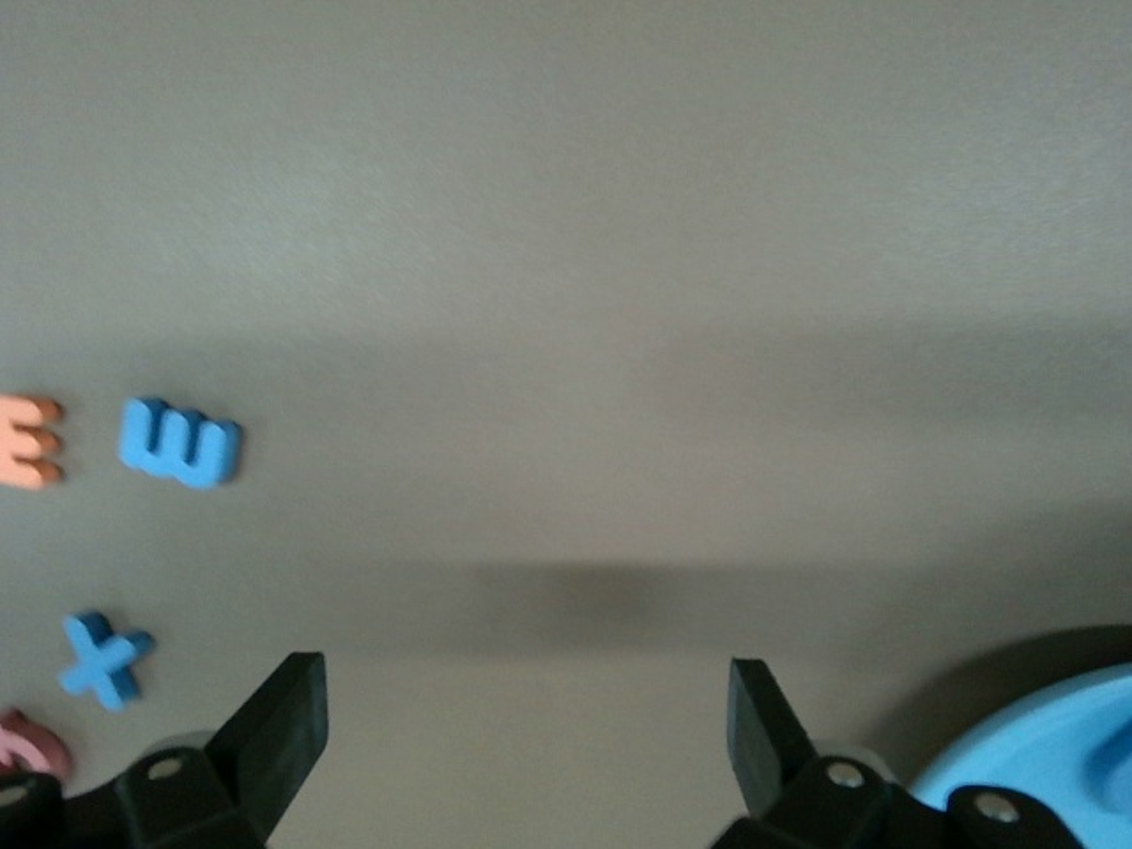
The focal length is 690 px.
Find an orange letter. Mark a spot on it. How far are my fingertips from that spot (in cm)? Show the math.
Where the fingertips would meet: pixel (528, 691), depth ≈ 16.4 cm
Orange letter: pixel (25, 441), depth ≈ 23.8 cm
Forward = object depth - fingertip depth = 23.8 - 16.4 = 7.4 cm
Right of the fingertips ≈ -18.1 cm
Down from the fingertips ≈ -5.9 cm
Total distance = √(forward² + right² + down²) = √(7.4² + (-18.1)² + (-5.9)²) = 20.4 cm
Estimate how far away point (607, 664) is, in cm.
23.3
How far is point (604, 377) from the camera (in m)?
0.215
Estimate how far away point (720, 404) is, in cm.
21.2
